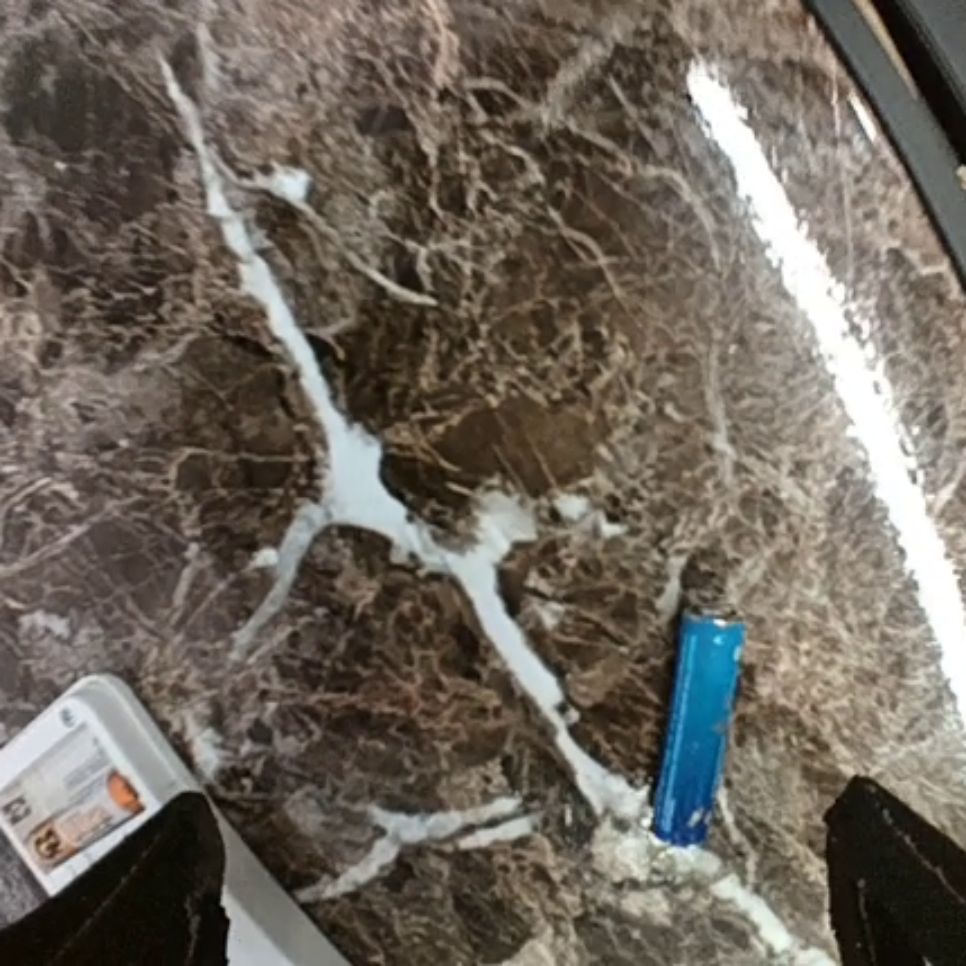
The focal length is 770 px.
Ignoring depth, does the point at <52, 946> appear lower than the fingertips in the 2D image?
Yes.
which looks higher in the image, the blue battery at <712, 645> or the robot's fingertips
In the image, the blue battery at <712, 645> appears higher than the robot's fingertips.
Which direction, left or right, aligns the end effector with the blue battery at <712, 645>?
It's right for the blue battery at <712, 645>.
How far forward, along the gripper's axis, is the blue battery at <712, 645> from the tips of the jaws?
That'd be 0.035 meters.
